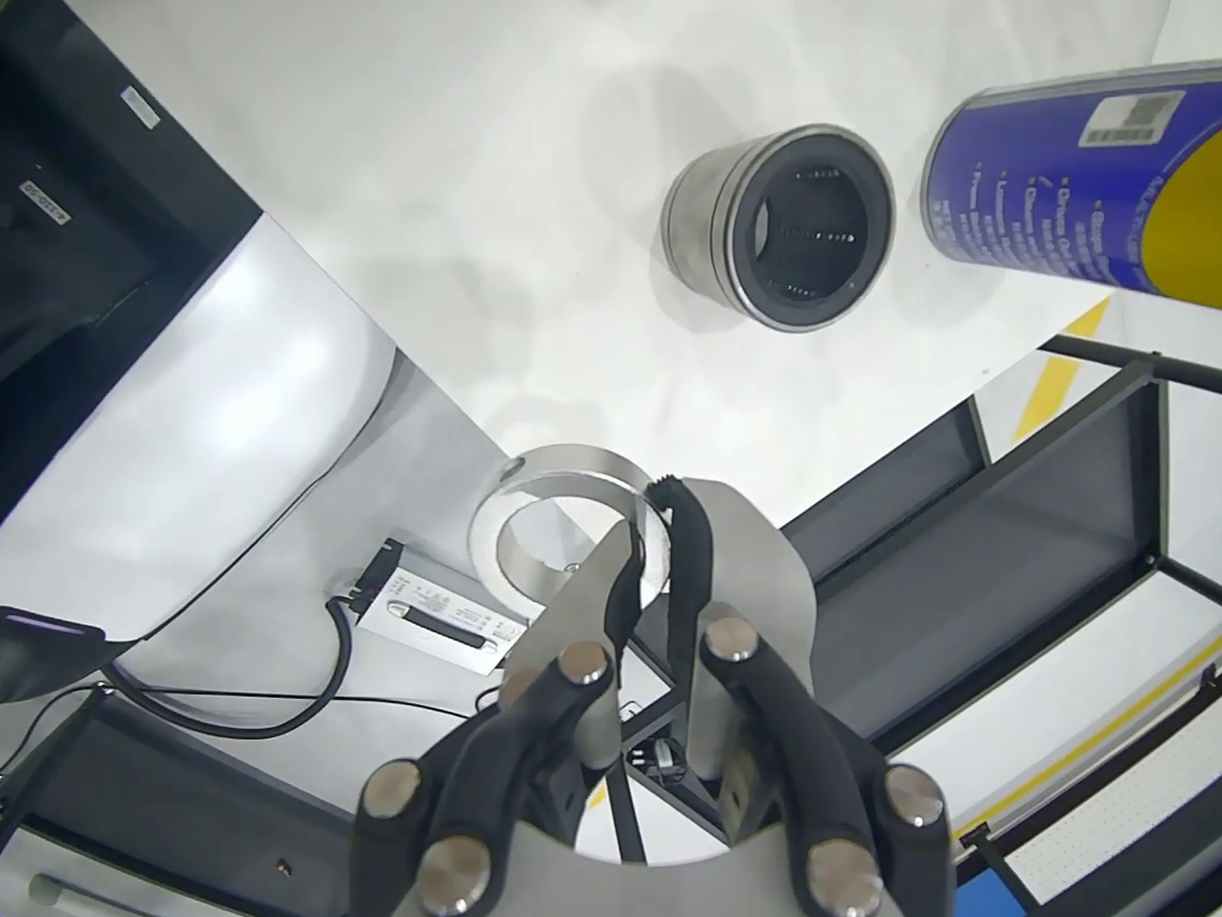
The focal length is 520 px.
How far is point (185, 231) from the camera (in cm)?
41.0
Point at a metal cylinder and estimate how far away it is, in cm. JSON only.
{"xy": [776, 226], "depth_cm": 19.1}
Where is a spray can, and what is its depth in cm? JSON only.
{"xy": [1182, 202], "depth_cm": 11.4}
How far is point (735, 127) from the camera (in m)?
0.176
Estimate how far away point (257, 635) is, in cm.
85.2
